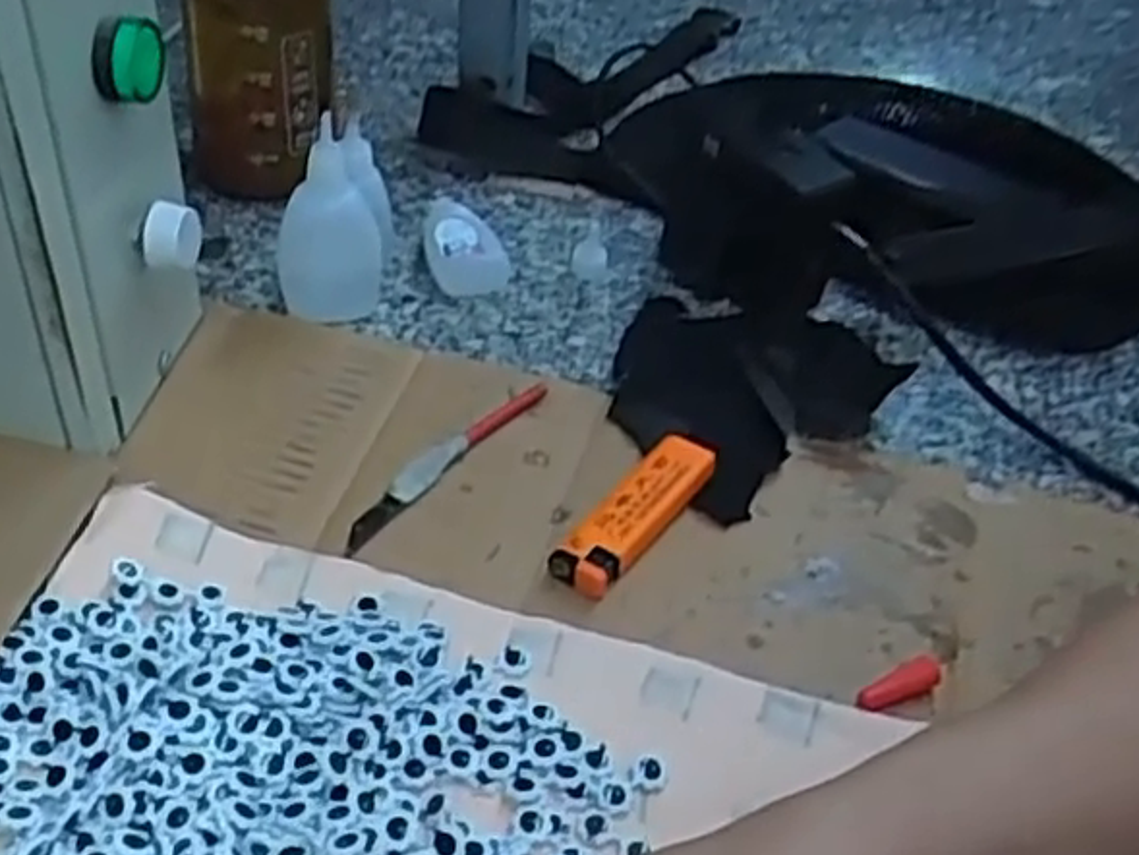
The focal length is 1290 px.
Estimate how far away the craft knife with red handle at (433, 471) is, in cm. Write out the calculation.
Edges: (346, 546), (545, 383)
Real span ≈ 10.1 cm
Apparent span = sqrt((545 - 346)^2 + (546 - 383)^2) = 257 px
Depth = focal length * real span / apparent span = 1290 * 10.1 / 257 = 50.7 cm
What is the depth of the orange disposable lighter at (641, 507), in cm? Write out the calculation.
Edges: (700, 444), (565, 584)
Real span ≈ 7.2 cm
Apparent span = sqrt((700 - 565)^2 + (584 - 444)^2) = 194 px
Depth = focal length * real span / apparent span = 1290 * 7.2 / 194 = 47.9 cm
